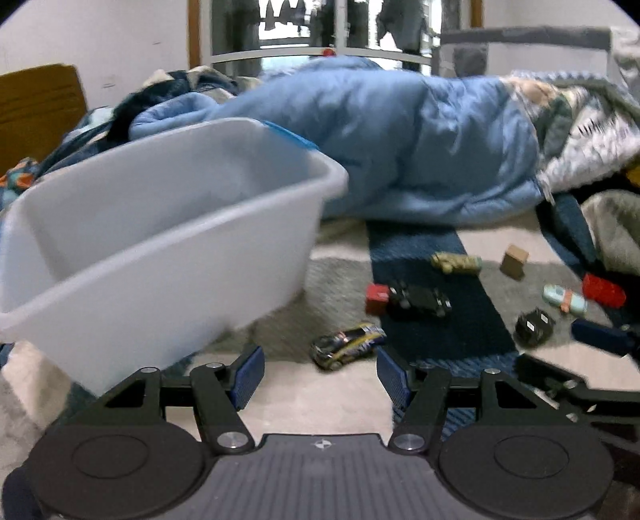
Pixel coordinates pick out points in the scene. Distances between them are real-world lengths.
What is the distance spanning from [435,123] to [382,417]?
352 millimetres

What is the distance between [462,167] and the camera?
0.36m

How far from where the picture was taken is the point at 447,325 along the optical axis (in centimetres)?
26.4

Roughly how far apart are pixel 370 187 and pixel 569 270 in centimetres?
31.5

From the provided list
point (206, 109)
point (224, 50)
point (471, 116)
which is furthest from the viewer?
point (224, 50)

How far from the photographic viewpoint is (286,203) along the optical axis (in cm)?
17.7

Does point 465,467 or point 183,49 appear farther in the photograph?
point 183,49

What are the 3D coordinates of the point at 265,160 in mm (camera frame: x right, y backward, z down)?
(-56, -283, -127)

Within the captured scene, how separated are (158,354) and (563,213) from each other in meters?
0.56

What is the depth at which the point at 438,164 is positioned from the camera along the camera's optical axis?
0.36m

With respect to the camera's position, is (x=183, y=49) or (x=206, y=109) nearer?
(x=206, y=109)

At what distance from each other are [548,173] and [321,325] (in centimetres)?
44.3

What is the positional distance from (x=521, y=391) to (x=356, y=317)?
203 mm

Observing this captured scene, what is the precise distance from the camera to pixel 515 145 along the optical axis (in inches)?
13.85

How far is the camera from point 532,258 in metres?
0.35

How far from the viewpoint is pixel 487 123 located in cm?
34.6

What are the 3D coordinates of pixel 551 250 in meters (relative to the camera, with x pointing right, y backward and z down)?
(0.356, -0.359, -0.053)

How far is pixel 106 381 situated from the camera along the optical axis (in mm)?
182

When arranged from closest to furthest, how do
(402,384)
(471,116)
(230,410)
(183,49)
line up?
1. (230,410)
2. (402,384)
3. (471,116)
4. (183,49)

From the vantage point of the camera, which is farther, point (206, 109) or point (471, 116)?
point (206, 109)

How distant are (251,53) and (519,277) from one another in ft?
8.05

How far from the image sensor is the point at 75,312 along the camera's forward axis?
124 millimetres

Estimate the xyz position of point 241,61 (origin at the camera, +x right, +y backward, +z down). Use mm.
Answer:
(-626, -1835, -1789)
